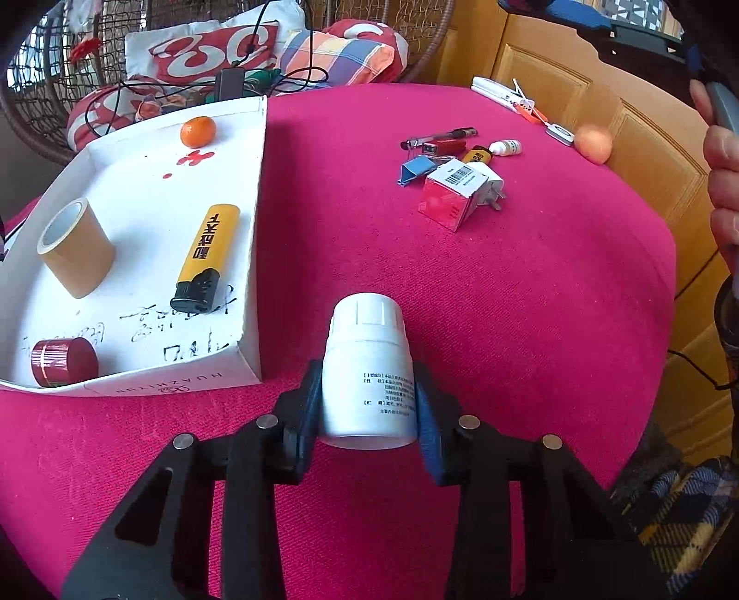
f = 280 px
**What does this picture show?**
A gripper holds a white bottle over a table with a bright pink cloth, with a shallow white box of small items on the left and more small objects towards the back.

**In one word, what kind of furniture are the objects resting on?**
Table

**Give me the range from the camera to the red-and-white box at 455,193. Use a full sentence.**
From where the picture was taken, the red-and-white box at 455,193 is about 0.170m away.

**Which is nearer to us in this shot, the yellow lighter at 208,259 or the white tray at 247,258? Use a full sentence.**
Between the white tray at 247,258 and the yellow lighter at 208,259, the nearer to the camera turns out to be the white tray.

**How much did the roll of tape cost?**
The photo can't tell.

**I'm trying to figure out if the small orange at 197,132 or the white pill bottle at 367,373 is closer to the camera. Which? Use a full sentence.**
Between the small orange at 197,132 and the white pill bottle at 367,373, the one that comes first in depth is the white pill bottle.

